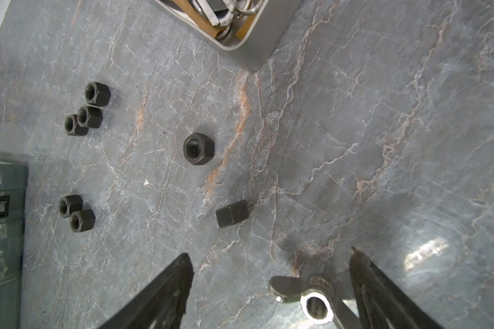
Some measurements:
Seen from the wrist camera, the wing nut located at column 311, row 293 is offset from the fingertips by 2.4 cm right.
